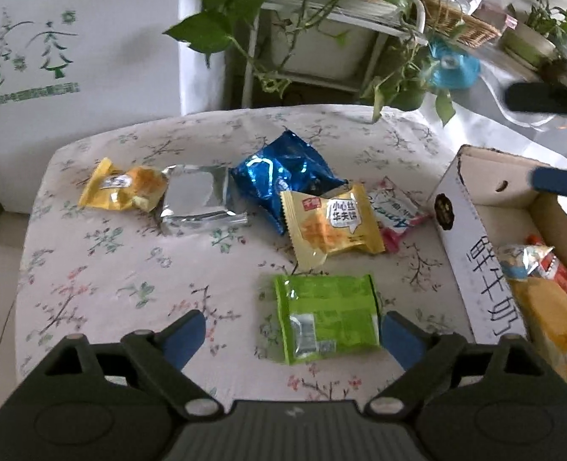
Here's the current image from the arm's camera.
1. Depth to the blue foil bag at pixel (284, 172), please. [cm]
roughly 25.7 cm
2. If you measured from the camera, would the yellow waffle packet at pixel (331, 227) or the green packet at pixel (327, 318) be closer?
the green packet
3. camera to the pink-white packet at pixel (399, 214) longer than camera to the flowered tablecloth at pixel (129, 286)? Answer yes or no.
yes
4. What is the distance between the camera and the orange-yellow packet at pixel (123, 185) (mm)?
roughly 254 mm
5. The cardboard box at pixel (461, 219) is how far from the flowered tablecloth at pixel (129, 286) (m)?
roughly 0.289 m
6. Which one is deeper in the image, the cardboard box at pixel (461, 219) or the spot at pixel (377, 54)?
the spot at pixel (377, 54)
